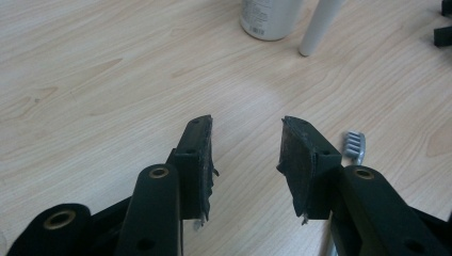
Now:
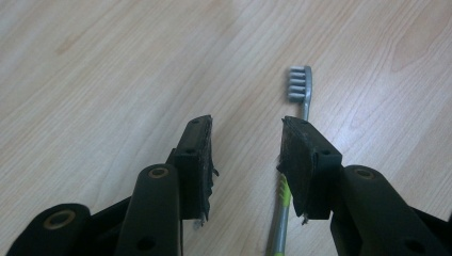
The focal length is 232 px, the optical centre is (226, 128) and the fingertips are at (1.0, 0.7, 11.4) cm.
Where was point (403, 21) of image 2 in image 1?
[434, 122]
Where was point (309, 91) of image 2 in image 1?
[363, 151]
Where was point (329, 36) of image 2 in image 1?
[377, 118]
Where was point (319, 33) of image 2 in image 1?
[369, 114]
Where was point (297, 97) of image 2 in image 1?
[353, 153]
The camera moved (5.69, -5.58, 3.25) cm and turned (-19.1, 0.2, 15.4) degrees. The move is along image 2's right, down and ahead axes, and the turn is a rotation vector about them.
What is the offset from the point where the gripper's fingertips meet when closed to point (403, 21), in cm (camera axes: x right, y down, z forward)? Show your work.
Match in image 1: (434, 122)
Lens distortion: small
With the camera's turn undone = (434, 122) rotated by (19.1, -0.2, -15.4) degrees = (435, -22)
Parallax in y = -22 - 21 = -43 px
Pixels from centre = -22 - 128 = -150 px
Depth = (focal length · move down - pixels from centre · move ahead) / parallax = (232 · (-5.58) - (-150) · 3.25) / (-43) = (-1294.56 - (-487.5)) / (-43) = -807.06 / (-43) = 18.8 cm
Right of the camera ≈ 14.5 cm
Down from the camera ≈ -8.7 cm
Offset = (right, down, depth) - fingertips = (14.5, -8.7, 18.8) - (1.0, 0.7, 11.4) = (13.5, -9.4, 7.4) cm
Would the fingertips close on that exact spot? no
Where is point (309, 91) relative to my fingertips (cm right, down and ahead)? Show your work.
Match in image 1: (363, 151)
Lens distortion: small
With the camera's turn undone = (363, 151) rotated by (19.1, -0.2, -15.4) degrees = (359, 34)
Parallax in y = 34 - 91 = -57 px
Pixels from centre = 34 - 128 = -94 px
Depth = (focal length · move down - pixels from centre · move ahead) / parallax = (232 · (-5.58) - (-94) · 3.25) / (-57) = (-1294.56 - (-305.5)) / (-57) = -989.06 / (-57) = 17.4 cm
Right of the camera = (x - centre x) · depth / focal length = (309 - 226) · 17.4 / 232 = 6.2 cm
Down from the camera = (y - centre y) · depth / focal length = (91 - 128) · 17.4 / 232 = -2.8 cm
Offset = (right, down, depth) - fingertips = (6.2, -2.8, 17.4) - (1.0, 0.7, 11.4) = (5.2, -3.5, 6.0) cm
Would the fingertips close on that exact spot? no
